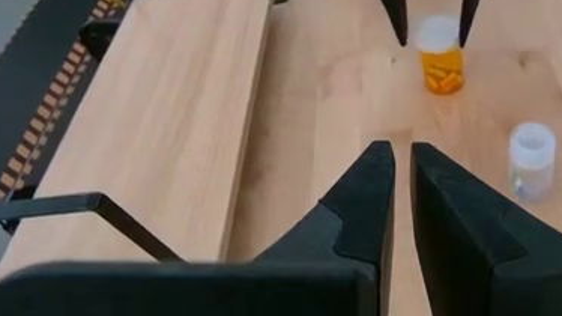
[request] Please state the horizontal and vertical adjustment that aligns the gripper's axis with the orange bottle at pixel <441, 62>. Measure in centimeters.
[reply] Right 6.7 cm, then down 7.4 cm
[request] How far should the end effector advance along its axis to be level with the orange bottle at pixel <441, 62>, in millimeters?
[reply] 324 mm
